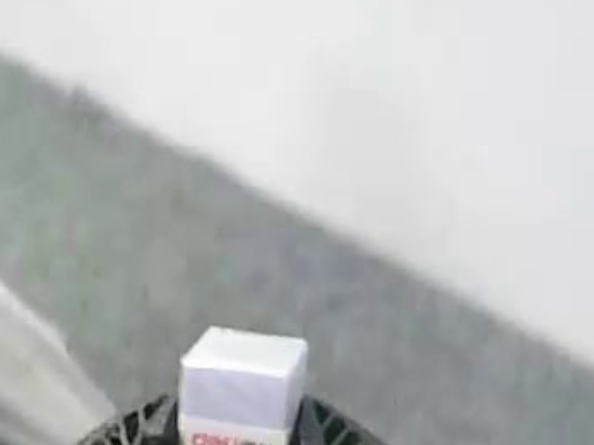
[request] depth from camera for the eraser at [240, 375]
[reply] Around 0.115m
[request] Could you check which is nearer to the camera, pixel [139, 218] or pixel [533, 59]?
[reply] Pixel [533, 59]
[request] Depth-wise, how much farther is pixel [194, 47] than pixel [540, 45]?
[reply] Around 0.104m
[request] how far away is pixel [43, 11] from the camera in this shot
[reply] Around 0.526m
